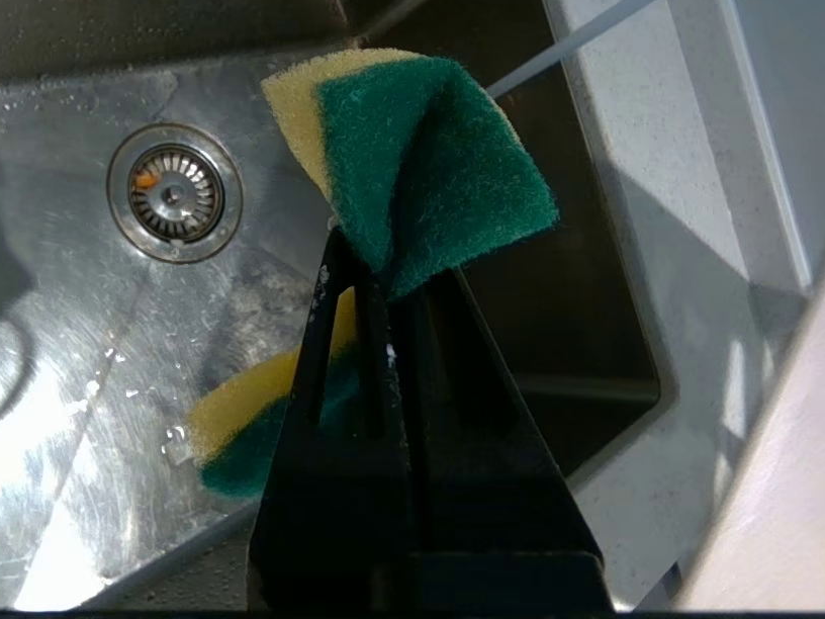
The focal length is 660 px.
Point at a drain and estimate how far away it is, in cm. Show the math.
Pixel: (175, 182)
Edge pixels: (164, 259), (185, 126)
Apparent size = sqrt((185 - 164)**2 + (259 - 126)**2) = 135 px
Real size ~ 11.7 cm
Depth = focal length * real size / apparent size = 660 * 11.7 / 135 = 57.2 cm
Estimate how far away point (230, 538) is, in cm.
51.1
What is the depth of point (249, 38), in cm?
56.6
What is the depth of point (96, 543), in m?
0.473
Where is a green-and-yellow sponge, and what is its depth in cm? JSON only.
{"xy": [413, 157], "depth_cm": 11.4}
